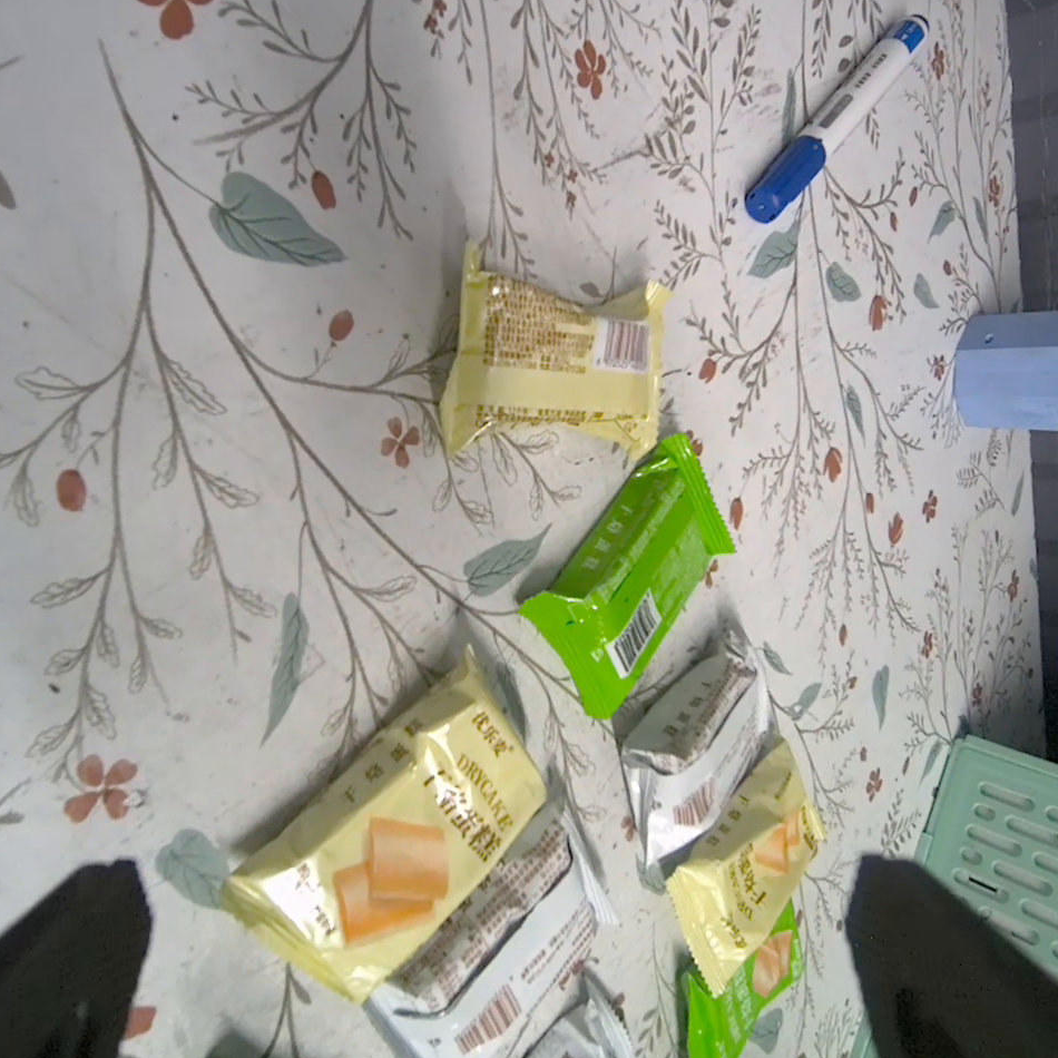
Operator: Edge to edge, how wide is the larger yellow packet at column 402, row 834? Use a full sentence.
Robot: Width-wise, the larger yellow packet at column 402, row 834 comes in at 0.046 meters.
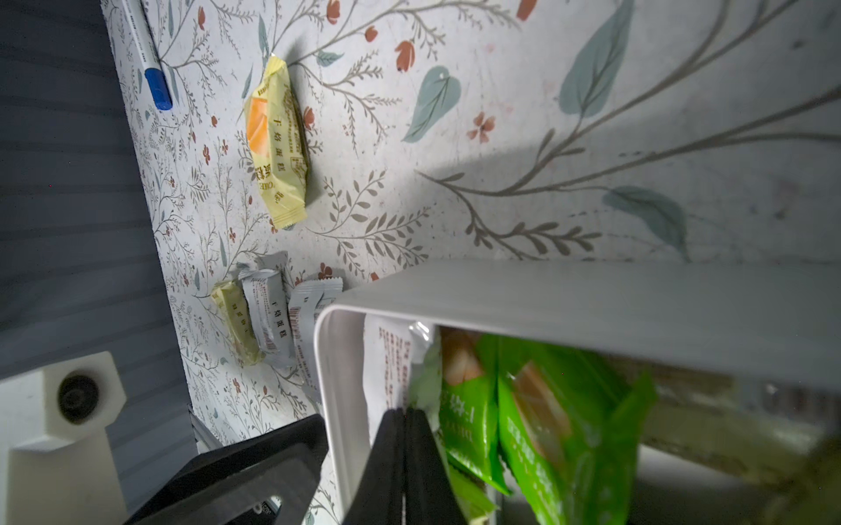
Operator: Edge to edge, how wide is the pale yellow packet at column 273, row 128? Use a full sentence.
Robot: Width-wise, the pale yellow packet at column 273, row 128 comes in at 0.035 meters.
